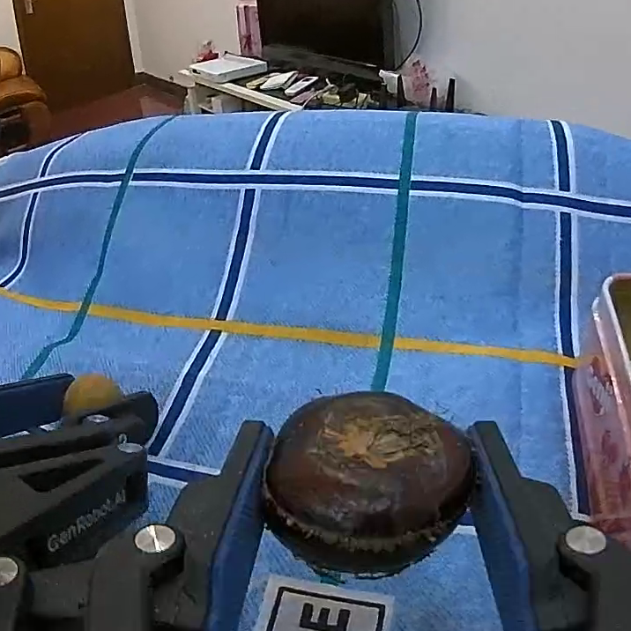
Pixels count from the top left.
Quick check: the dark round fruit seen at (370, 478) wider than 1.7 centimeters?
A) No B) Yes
B) Yes
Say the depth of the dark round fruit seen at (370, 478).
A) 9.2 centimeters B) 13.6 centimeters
A) 9.2 centimeters
